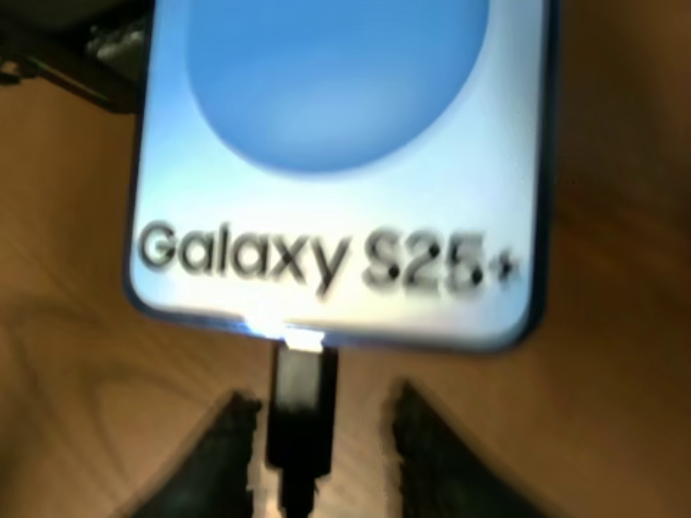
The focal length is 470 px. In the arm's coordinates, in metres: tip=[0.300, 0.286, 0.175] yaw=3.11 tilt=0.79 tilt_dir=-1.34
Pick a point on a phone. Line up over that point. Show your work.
Phone: pixel (340, 217)
Going straight down, the gripper lands at: (308, 428)
Error right in the image: about 0.014 m
Error up in the image: about 0.032 m
Image right, in the arm's axes = (cos(yaw), sin(yaw)) = (cos(3.11), sin(3.11)) = (-1.000, 0.032)
Image up, in the arm's axes = (-sin(yaw), cos(yaw)) = (-0.032, -1.000)
Move = error right * image right + error up * image up = 0.014 * (-1.000, 0.032) + 0.032 * (-0.032, -1.000) = (-0.015, -0.032) m
Target = tip + move = (0.300, 0.286) + (-0.015, -0.032) = (0.285, 0.254) m
Length of the move = sqrt((-0.015)^2 + (-0.032)^2) = 0.035 m
Lined up before the move (within 0.02 m)? 0.035 >= 0.02, so no
